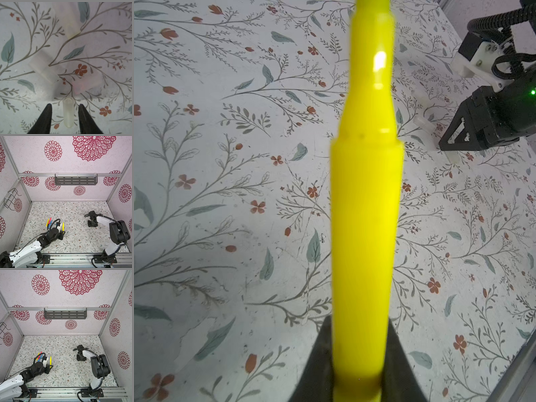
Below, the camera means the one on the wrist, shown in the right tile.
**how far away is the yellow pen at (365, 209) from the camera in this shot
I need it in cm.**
Roughly 4.9 centimetres from the viewpoint.

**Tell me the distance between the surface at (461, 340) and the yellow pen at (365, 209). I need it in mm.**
I'd say 284 millimetres.

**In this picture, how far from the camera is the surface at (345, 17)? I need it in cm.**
It's roughly 41.0 centimetres from the lens.

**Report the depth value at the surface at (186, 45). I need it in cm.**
Somewhere near 26.9 centimetres.

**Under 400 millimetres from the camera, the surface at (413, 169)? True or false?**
true

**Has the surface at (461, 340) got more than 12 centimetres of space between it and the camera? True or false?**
true

